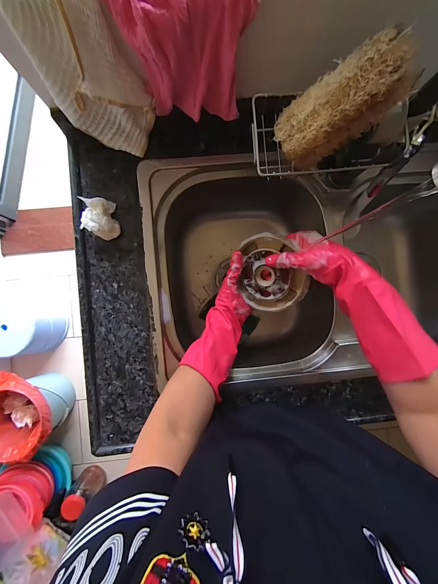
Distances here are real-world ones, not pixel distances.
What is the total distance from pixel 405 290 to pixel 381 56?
0.541 metres

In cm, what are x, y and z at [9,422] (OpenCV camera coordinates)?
(-83.4, 51.9, 97.9)

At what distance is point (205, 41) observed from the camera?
289 millimetres

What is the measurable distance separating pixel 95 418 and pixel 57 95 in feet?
1.566

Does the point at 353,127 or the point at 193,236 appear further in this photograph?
the point at 193,236

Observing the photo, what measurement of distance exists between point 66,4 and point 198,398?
0.452 meters

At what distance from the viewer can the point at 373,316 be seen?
306 millimetres

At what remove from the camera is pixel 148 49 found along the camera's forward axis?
0.278 m

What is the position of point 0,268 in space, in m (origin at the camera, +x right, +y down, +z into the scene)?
(-1.071, -0.114, 1.203)

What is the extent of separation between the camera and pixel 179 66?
305 mm

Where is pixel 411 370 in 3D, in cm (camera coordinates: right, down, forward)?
(21.8, 9.0, 27.9)

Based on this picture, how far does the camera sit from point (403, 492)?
20.0cm

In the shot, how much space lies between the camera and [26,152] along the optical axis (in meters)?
1.184

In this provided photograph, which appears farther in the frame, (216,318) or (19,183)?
(19,183)

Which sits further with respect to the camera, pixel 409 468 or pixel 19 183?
pixel 19 183

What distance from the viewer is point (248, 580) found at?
137mm

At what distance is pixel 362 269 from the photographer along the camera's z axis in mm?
316

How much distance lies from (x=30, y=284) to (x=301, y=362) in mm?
1307

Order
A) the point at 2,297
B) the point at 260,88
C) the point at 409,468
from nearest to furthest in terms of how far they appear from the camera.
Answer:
the point at 409,468
the point at 260,88
the point at 2,297

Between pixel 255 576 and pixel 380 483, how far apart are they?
0.135m

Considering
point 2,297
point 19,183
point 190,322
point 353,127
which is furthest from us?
point 19,183

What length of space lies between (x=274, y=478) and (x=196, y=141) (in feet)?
1.562

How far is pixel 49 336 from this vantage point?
1076mm
